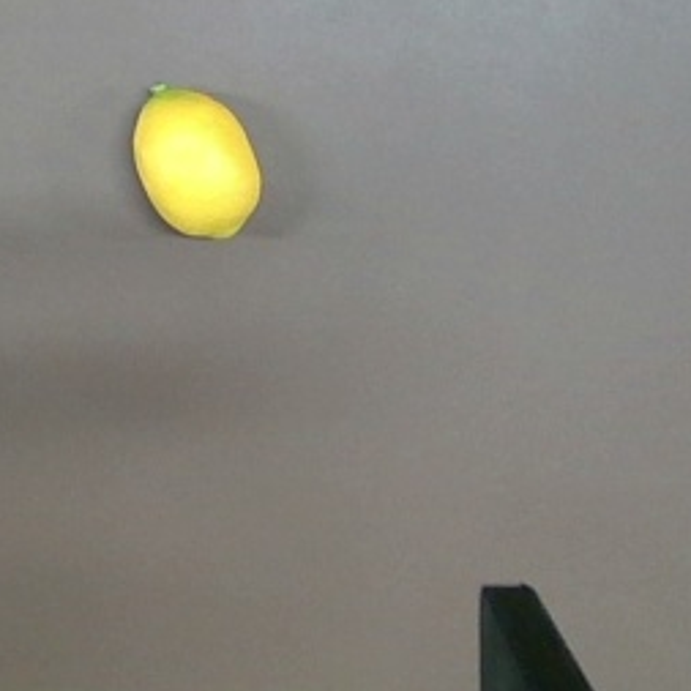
need width of the lemon at (189,137)
6.4 cm.
how far away is the lemon at (189,137) from the camera in this shot
54.7 cm.
